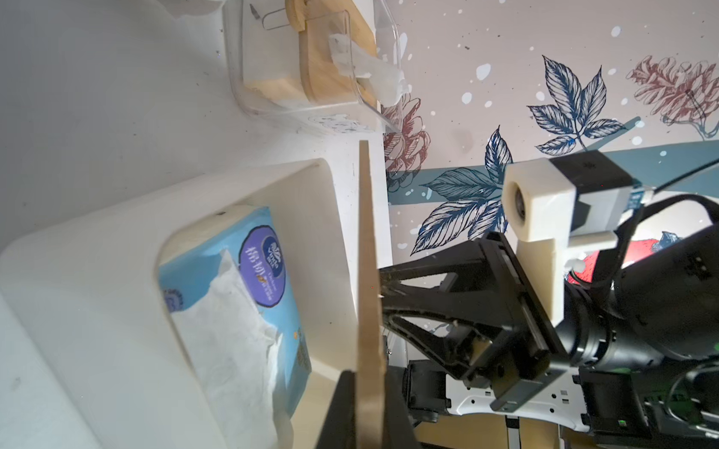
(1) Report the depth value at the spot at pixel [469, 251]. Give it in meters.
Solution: Maybe 0.205 meters.
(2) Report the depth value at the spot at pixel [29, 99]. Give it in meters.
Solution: Maybe 0.131 meters.
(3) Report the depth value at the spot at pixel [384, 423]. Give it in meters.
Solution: Maybe 0.072 meters.
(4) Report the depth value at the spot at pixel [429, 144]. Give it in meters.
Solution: Maybe 0.733 meters.
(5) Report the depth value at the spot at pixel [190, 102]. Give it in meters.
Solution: Maybe 0.205 meters.
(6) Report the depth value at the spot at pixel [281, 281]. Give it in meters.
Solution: Maybe 0.189 meters.
